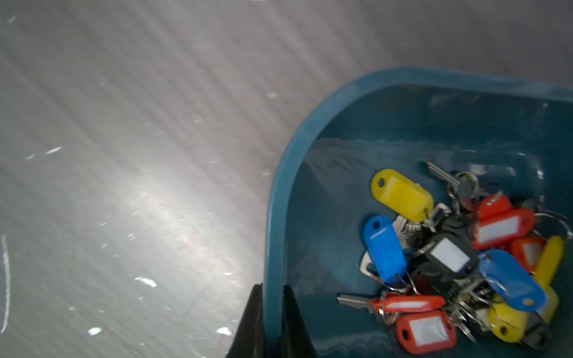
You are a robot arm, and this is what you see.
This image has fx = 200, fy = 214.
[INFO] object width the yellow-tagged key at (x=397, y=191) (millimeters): 24
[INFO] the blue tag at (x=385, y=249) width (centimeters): 2.3
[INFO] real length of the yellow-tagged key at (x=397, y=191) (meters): 0.049
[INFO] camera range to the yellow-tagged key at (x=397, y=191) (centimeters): 14.9
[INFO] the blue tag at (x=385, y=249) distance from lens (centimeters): 15.0
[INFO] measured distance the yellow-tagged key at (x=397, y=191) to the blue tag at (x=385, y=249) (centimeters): 4.1
